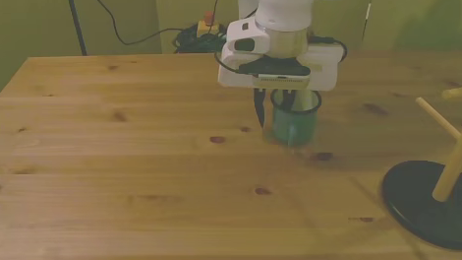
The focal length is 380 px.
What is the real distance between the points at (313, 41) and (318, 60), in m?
0.032
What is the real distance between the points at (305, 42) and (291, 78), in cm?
7.3
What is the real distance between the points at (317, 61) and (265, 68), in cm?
8.3
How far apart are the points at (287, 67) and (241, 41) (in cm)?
9.7
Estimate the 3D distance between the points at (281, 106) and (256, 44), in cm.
15.1
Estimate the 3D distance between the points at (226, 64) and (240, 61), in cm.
2.3
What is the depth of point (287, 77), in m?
0.641
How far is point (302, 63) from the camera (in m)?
0.626
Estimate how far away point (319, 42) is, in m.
0.613
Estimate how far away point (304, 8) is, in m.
0.552
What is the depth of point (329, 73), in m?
0.628
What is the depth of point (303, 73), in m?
0.633
